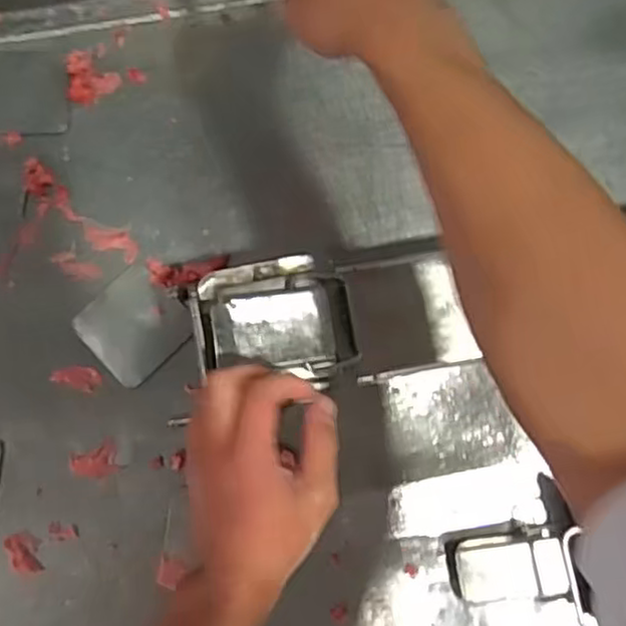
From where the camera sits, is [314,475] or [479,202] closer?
[479,202]

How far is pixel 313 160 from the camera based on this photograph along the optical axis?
0.682 meters

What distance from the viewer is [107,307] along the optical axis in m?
0.657

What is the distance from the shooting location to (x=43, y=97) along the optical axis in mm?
672

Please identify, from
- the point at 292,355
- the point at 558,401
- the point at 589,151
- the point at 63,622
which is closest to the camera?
the point at 558,401

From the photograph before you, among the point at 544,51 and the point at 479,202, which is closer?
the point at 479,202

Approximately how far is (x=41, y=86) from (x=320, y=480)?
1.552ft

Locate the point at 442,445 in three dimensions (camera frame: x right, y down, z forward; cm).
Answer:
(11.7, 12.1, 65.6)

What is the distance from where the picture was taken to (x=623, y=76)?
702mm

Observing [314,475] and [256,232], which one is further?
[256,232]

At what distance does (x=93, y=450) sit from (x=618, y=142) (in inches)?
22.20

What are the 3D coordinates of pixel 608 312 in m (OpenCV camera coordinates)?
(0.118, 0.000, 0.295)

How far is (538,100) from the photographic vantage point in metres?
0.685

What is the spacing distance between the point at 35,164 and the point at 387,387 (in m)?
0.391

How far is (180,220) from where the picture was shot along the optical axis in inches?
26.26

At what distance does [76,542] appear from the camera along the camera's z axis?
2.058ft

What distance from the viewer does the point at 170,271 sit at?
2.158 ft

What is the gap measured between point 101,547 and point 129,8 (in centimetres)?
50.9

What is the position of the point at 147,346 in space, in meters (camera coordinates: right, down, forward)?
(-0.151, 0.031, 0.650)

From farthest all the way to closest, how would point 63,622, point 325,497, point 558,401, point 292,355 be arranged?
point 63,622 → point 292,355 → point 325,497 → point 558,401

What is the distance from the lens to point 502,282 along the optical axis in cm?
32.1

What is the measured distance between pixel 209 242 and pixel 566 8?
0.411m

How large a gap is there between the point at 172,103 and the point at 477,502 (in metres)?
0.458
